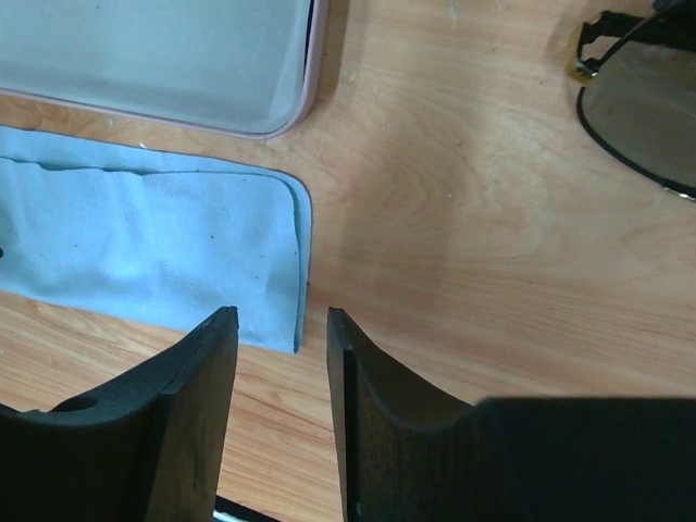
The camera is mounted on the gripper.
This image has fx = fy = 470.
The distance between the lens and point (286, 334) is 0.169 metres.
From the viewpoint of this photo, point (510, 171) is 0.136 metres away.
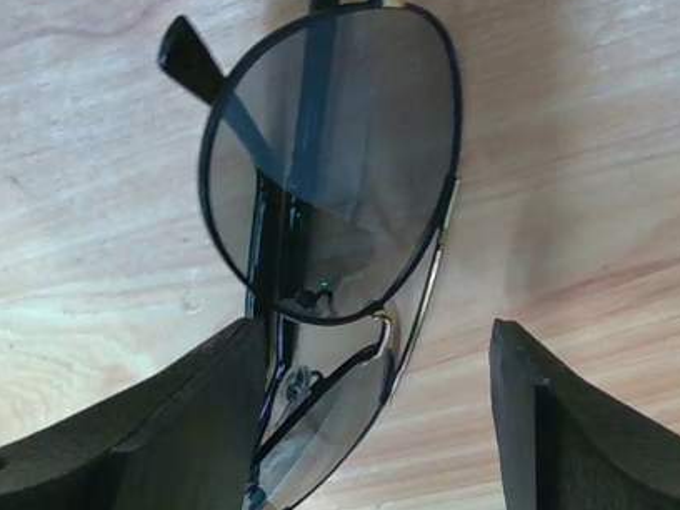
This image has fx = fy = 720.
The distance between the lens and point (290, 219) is 0.139 metres.
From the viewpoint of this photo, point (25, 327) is 0.179 metres away.
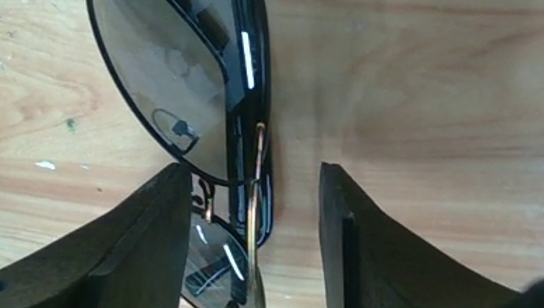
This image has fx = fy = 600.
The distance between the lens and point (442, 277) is 0.080 metres.
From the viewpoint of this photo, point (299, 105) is 0.151 metres away.
